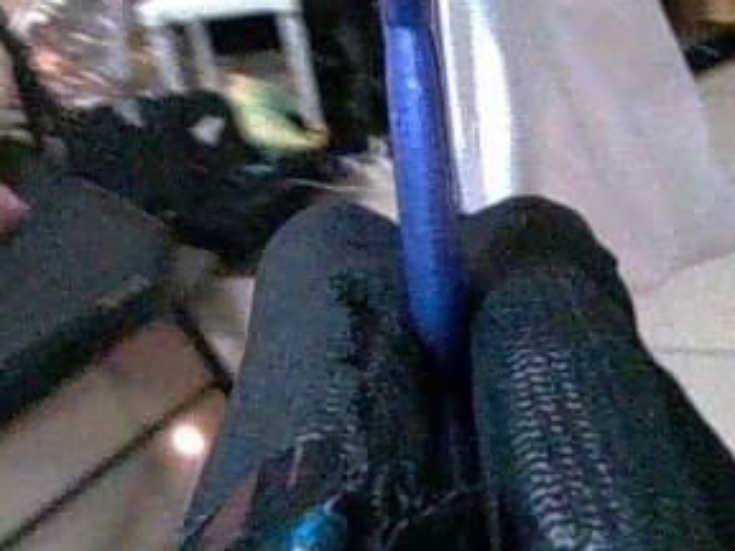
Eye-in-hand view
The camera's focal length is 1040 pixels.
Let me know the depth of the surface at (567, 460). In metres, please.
about 0.062 metres
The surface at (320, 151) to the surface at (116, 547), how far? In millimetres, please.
about 568 millimetres
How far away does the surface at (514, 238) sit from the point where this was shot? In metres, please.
about 0.084 metres
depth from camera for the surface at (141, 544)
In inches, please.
about 44.2 inches
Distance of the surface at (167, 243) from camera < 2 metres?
yes
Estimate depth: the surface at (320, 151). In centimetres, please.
about 140.1 centimetres
